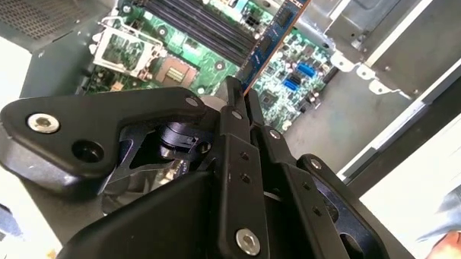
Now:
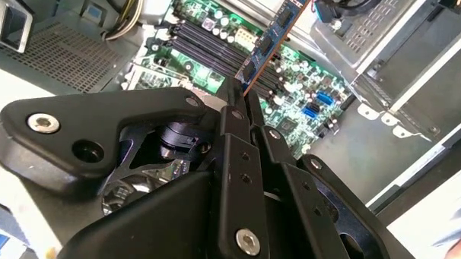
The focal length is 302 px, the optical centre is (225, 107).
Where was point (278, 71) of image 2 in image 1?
[256, 37]
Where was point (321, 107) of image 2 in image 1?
[302, 80]
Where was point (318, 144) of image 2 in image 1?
[299, 120]
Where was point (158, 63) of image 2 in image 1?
[130, 25]
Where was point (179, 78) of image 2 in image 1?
[152, 43]
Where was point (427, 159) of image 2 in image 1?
[406, 117]
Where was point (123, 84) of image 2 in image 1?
[91, 47]
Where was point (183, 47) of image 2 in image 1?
[157, 9]
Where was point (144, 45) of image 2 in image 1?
[116, 8]
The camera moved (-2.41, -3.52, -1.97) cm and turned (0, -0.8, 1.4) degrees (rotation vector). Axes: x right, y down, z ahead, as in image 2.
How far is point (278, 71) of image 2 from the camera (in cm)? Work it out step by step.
In image 1: (256, 37)
Lens distortion: small
With the camera's turn undone = (256, 37) rotated by (0, 0.8, -1.4) degrees = (259, 36)
Disparity in y = 36 − 71 = -35 px
Pixels from centre = 36 − 107 = -71 px
Depth = (focal length × move down − pixels from centre × move ahead) / disparity = (302 × (-3.52) − (-71) × (-1.97)) / (-35) = (-1063.04 − 139.87) / (-35) = -1202.91 / (-35) = 34.4 cm
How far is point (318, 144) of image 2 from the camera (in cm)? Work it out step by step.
In image 1: (299, 120)
Lens distortion: small
With the camera's turn undone = (299, 120) rotated by (0, 0.8, -1.4) degrees = (304, 118)
Disparity in y = 118 − 144 = -26 px
Pixels from centre = 118 − 107 = 11 px
Depth = (focal length × move down − pixels from centre × move ahead) / disparity = (302 × (-3.52) − 11 × (-1.97)) / (-26) = (-1063.04 − (-21.67)) / (-26) = -1041.37 / (-26) = 40.1 cm
